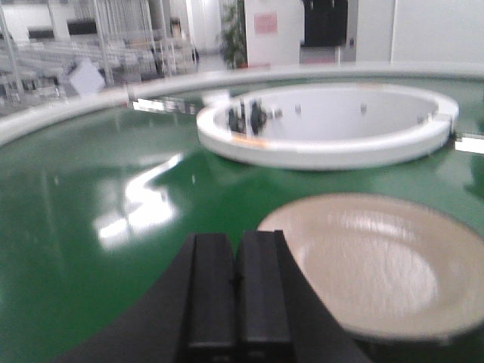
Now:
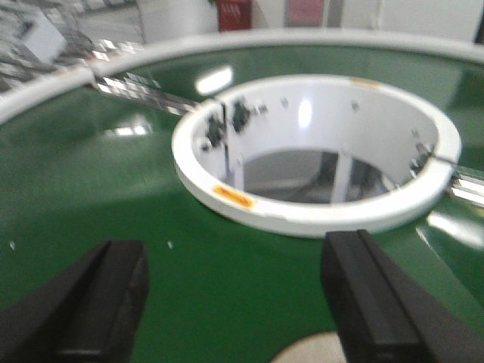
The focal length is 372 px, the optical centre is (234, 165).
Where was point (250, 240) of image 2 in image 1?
[265, 174]
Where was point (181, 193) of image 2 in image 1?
[202, 154]
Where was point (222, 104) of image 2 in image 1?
[241, 103]
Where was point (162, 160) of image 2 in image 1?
[187, 137]
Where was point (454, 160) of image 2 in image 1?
[454, 119]
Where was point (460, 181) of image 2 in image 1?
[461, 138]
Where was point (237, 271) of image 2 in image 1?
[252, 190]
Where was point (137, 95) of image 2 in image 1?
[165, 107]
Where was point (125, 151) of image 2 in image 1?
[154, 134]
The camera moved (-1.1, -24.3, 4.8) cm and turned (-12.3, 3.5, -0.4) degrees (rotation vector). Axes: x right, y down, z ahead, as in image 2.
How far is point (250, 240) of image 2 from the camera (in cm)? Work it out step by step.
In image 1: (265, 174)
Lens distortion: small
Corrected for the turn = (265, 174) rotated by (12.3, -3.5, 0.4) degrees = (243, 93)
Parallax in y = 93 - 240 = -147 px
Pixels from centre = 93 - 165 = -72 px
Depth = (focal length × move down - pixels from centre × move ahead) / parallax = (372 × (-24.3) - (-72) × 4.8) / (-147) = (-9039.6 - (-345.6)) / (-147) = -8694 / (-147) = 59.1 cm
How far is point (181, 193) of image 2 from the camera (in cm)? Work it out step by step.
In image 1: (202, 154)
Lens distortion: small
Corrected for the turn = (202, 154) rotated by (12.3, -3.5, 0.4) degrees = (178, 72)
Parallax in y = 72 - 193 = -121 px
Pixels from centre = 72 - 165 = -93 px
Depth = (focal length × move down - pixels from centre × move ahead) / parallax = (372 × (-24.3) - (-93) × 4.8) / (-121) = (-9039.6 - (-446.4)) / (-121) = -8593.2 / (-121) = 71.0 cm
